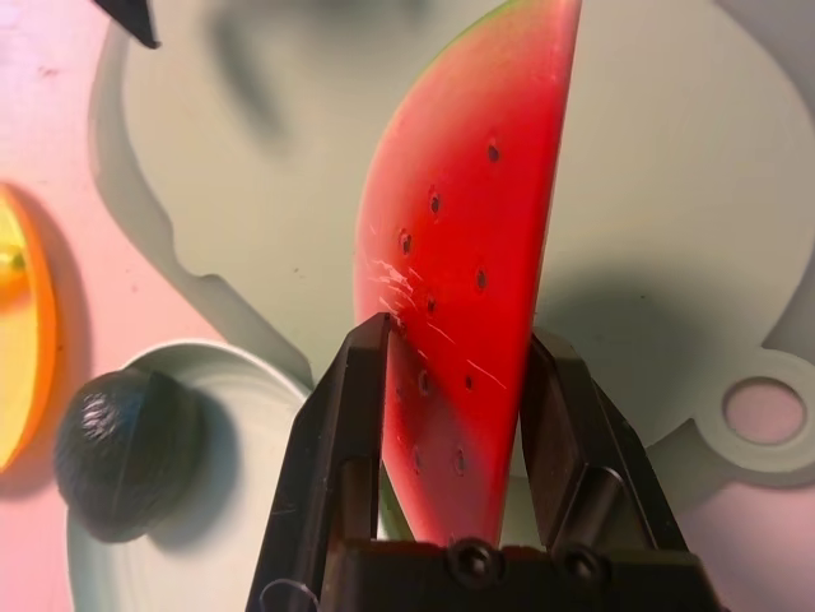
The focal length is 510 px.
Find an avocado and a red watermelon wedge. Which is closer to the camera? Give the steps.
Avocado: at (129, 451), depth ≈ 19.6 cm
Red watermelon wedge: at (451, 230), depth ≈ 10.1 cm
Compare the depths: 10.1 < 19.6
Closer to the camera: red watermelon wedge
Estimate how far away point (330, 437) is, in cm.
8.4
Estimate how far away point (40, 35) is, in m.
0.298
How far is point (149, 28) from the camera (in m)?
0.183
